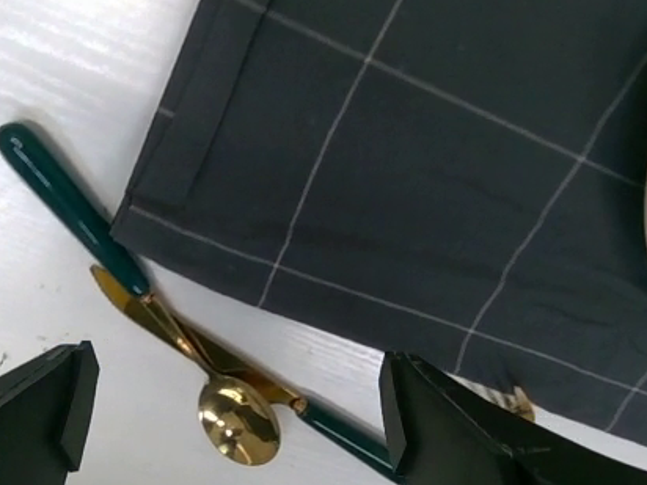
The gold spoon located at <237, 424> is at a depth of 0.27 m.
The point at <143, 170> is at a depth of 0.23 m.
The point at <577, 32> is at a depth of 0.24 m.
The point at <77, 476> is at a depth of 0.29 m.
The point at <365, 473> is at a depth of 0.32 m.
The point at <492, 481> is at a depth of 0.08 m.
